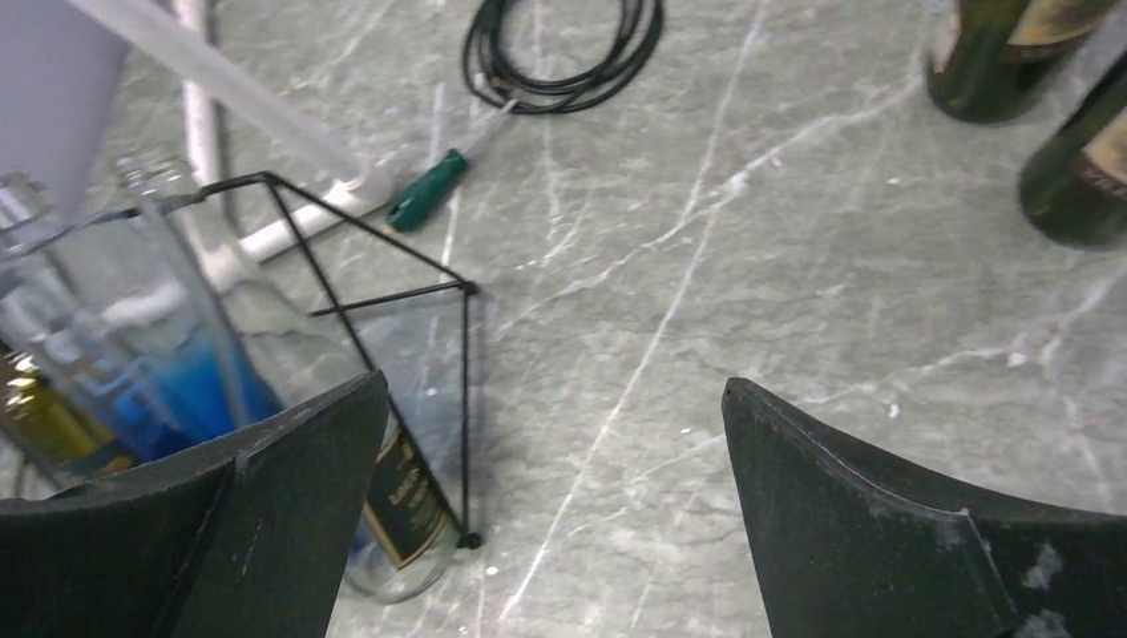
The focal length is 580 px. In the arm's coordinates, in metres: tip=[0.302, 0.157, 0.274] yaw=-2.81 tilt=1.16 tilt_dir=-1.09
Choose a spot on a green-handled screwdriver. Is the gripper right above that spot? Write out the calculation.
Green-handled screwdriver: pixel (420, 198)
Going straight down, the gripper lands at: (696, 441)
Gap right in the picture ~ -0.213 m
Gap up in the picture ~ 0.200 m
Picture right, in the arm's axes = (cos(yaw), sin(yaw)) = (cos(-2.81), sin(-2.81)) = (-0.946, -0.326)
Picture up, in the arm's axes = (-sin(yaw), cos(yaw)) = (0.326, -0.946)
Move = gap right * picture right + gap up * picture up = -0.213 * (-0.946, -0.326) + 0.200 * (0.326, -0.946) = (0.267, -0.120) m
Target = tip + move = (0.302, 0.157) + (0.267, -0.120) = (0.569, 0.037) m
Distance to move = sqrt(0.267**2 + (-0.120)**2) = 0.293 m
Lined up (within 0.02 m)? 0.293 >= 0.02, so no
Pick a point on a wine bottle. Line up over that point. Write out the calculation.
Wine bottle: pixel (1004, 40)
Going straight down, the gripper lands at: (696, 441)
Gap right in the picture ~ 0.185 m
Gap up in the picture ~ 0.200 m
Picture right, in the arm's axes = (cos(yaw), sin(yaw)) = (cos(-2.81), sin(-2.81)) = (-0.946, -0.326)
Picture up, in the arm's axes = (-sin(yaw), cos(yaw)) = (0.326, -0.946)
Move = gap right * picture right + gap up * picture up = 0.185 * (-0.946, -0.326) + 0.200 * (0.326, -0.946) = (-0.110, -0.250) m
Target = tip + move = (0.302, 0.157) + (-0.110, -0.250) = (0.192, -0.093) m
Distance to move = sqrt((-0.110)**2 + (-0.250)**2) = 0.273 m
Lined up already (within 0.02 m)? 0.273 >= 0.02, so no
